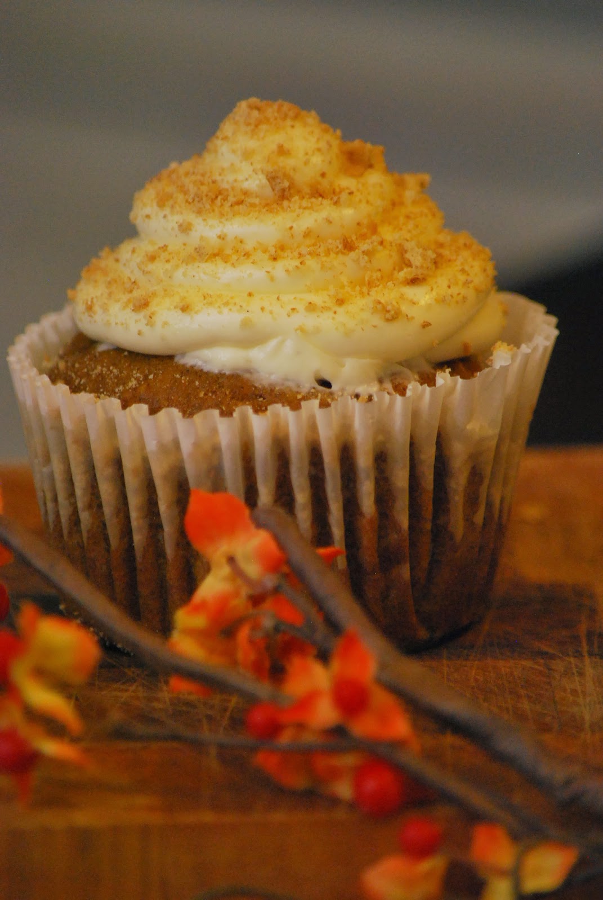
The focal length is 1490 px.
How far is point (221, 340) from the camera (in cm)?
19.6
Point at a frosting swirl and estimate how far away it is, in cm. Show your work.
Location: (289, 261)
Opposite edges: (106, 250), (491, 275)
Span in the image = sqrt((491 - 106)^2 + (275 - 250)^2) = 386 px
Real span ≈ 5.2 cm
Depth = focal length * real span / span in the image = 1490 * 5.2 / 386 = 20.1 cm
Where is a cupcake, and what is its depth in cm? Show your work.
Location: (289, 378)
Opposite edges: (18, 337), (532, 409)
Span in the image = sqrt((532 - 18)^2 + (409 - 337)^2) = 519 px
Real span ≈ 7.0 cm
Depth = focal length * real span / span in the image = 1490 * 7.0 / 519 = 20.1 cm
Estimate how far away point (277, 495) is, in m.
0.20
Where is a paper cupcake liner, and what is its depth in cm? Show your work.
Location: (301, 466)
Opposite edges: (35, 479), (513, 484)
Span in the image = sqrt((513 - 35)^2 + (484 - 479)^2) = 478 px
Real span ≈ 6.4 cm
Depth = focal length * real span / span in the image = 1490 * 6.4 / 478 = 19.9 cm
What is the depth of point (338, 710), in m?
0.15
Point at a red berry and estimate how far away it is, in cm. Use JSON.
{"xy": [379, 787], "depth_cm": 15.0}
